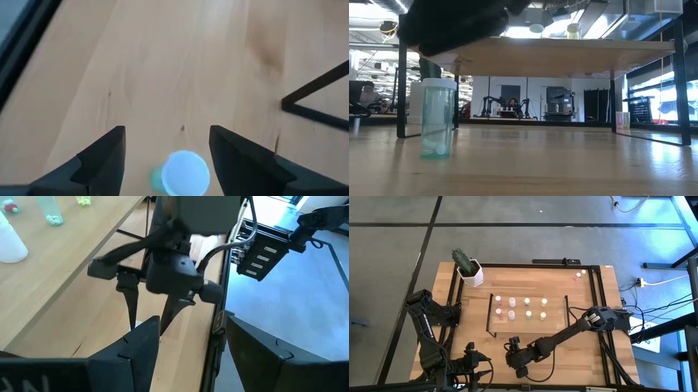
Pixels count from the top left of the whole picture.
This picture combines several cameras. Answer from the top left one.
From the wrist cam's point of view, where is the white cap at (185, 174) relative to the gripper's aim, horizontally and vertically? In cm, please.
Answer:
0.9 centimeters to the right, then 2.8 centimeters down
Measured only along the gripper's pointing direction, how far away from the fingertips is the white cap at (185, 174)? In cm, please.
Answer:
~0.9 centimeters
